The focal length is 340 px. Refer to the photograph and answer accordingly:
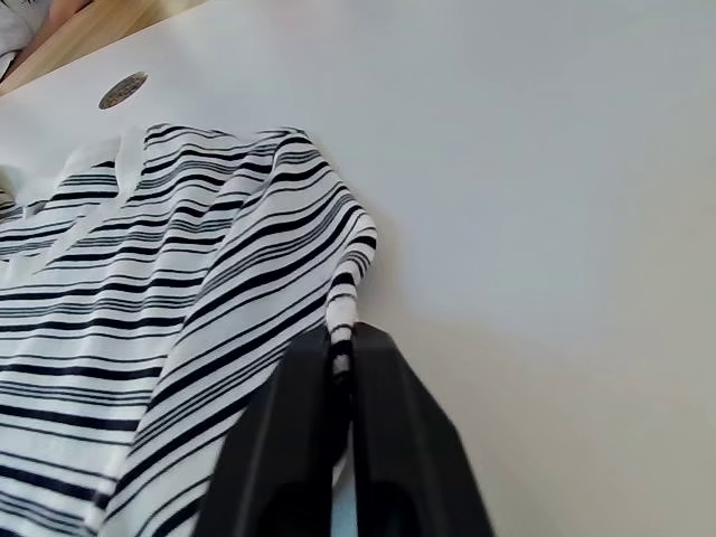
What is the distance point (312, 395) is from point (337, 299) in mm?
51

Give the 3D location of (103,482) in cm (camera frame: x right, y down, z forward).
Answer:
(-8.7, 6.5, 11.6)

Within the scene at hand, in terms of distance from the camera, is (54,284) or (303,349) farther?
(54,284)

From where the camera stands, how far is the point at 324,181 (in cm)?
15.0

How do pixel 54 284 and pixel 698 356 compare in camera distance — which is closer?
pixel 698 356

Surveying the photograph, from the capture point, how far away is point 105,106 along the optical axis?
1.042 ft

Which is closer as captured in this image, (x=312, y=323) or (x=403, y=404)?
(x=403, y=404)

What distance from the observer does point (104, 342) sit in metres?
0.142

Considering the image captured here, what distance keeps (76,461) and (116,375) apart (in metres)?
0.032

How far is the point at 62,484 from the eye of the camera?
0.119 metres

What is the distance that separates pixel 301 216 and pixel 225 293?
44mm

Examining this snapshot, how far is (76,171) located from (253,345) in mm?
209

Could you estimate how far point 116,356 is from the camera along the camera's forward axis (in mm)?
139

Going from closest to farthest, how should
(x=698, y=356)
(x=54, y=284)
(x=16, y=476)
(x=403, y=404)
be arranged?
1. (x=403, y=404)
2. (x=698, y=356)
3. (x=16, y=476)
4. (x=54, y=284)

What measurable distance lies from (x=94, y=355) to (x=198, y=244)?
0.061m

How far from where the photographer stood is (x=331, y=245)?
0.130 meters

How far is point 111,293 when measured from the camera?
0.501 feet

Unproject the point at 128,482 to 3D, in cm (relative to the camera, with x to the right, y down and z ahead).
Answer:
(-7.6, 6.3, 11.3)

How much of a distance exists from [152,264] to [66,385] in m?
0.059

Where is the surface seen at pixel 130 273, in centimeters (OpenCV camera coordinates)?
(-10.3, -0.9, 15.6)

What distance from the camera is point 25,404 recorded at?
13.7 centimetres

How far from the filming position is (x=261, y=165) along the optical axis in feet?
0.544

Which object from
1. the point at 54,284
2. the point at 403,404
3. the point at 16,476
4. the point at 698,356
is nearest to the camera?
the point at 403,404
